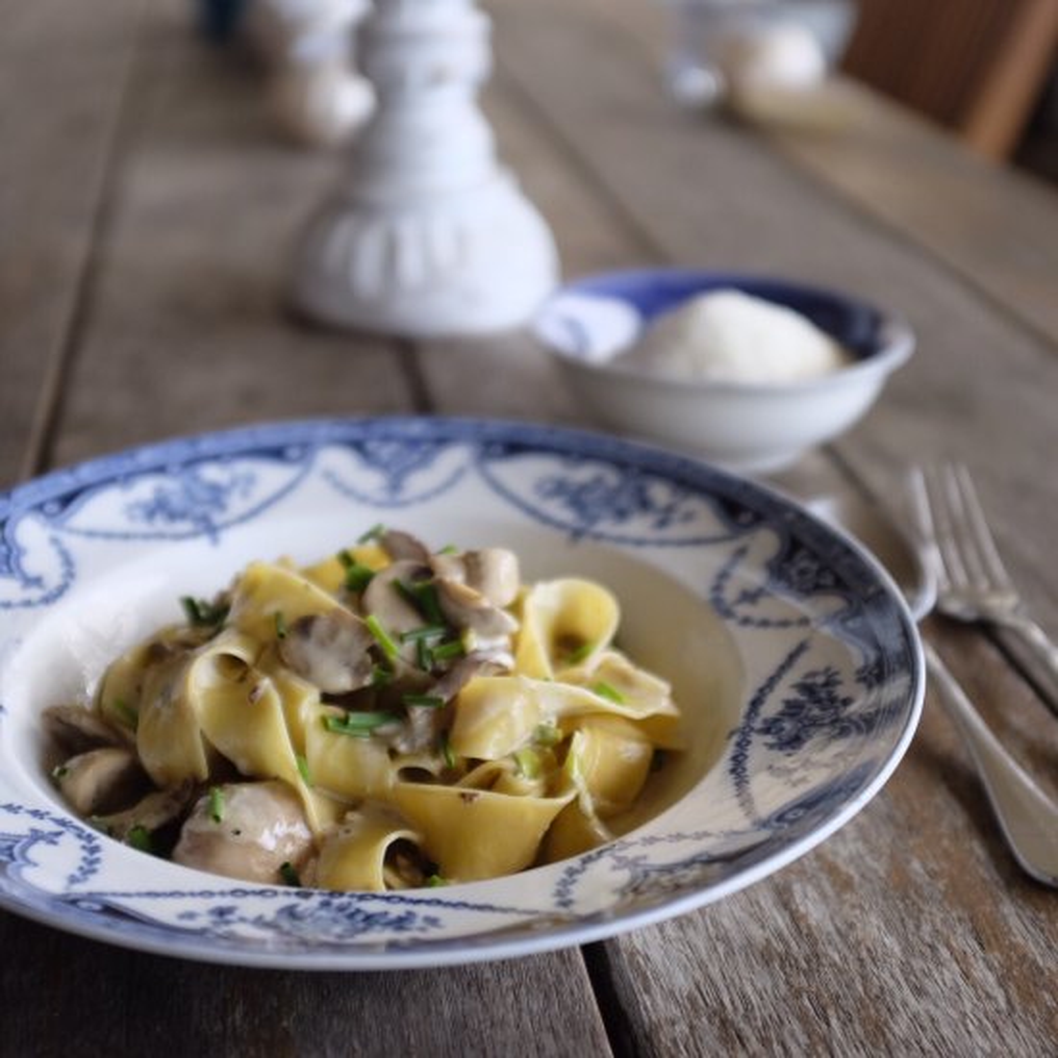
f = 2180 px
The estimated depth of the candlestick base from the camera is ninety centimetres.
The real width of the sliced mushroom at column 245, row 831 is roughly three centimetres.
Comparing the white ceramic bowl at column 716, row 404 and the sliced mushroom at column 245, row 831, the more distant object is the white ceramic bowl.
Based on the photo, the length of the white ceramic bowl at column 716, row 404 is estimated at twelve centimetres.
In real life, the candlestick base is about eleven centimetres long.
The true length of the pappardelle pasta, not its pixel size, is sixteen centimetres.
